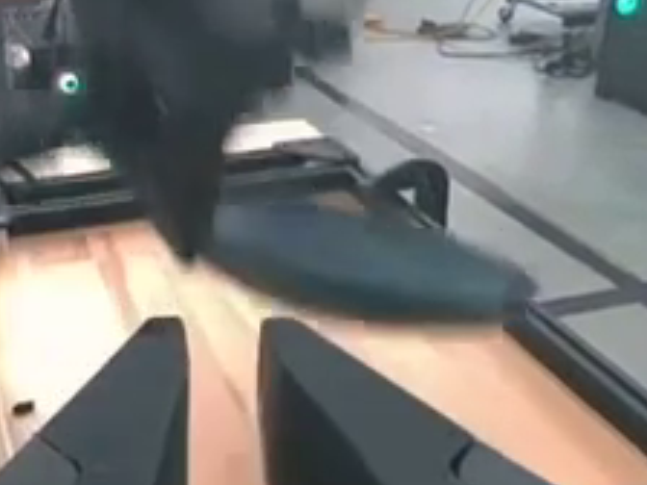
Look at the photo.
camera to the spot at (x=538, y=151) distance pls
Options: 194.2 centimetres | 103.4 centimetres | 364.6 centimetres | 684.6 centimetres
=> 364.6 centimetres
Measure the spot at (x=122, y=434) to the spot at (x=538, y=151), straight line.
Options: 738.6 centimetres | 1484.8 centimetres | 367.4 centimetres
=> 367.4 centimetres
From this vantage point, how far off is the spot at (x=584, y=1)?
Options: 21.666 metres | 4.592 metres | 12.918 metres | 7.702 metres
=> 4.592 metres
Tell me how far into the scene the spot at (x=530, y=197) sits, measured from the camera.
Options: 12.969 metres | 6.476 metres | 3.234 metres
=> 3.234 metres
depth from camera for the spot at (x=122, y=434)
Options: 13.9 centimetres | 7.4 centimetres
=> 7.4 centimetres
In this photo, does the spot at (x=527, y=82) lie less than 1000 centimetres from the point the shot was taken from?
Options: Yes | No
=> Yes
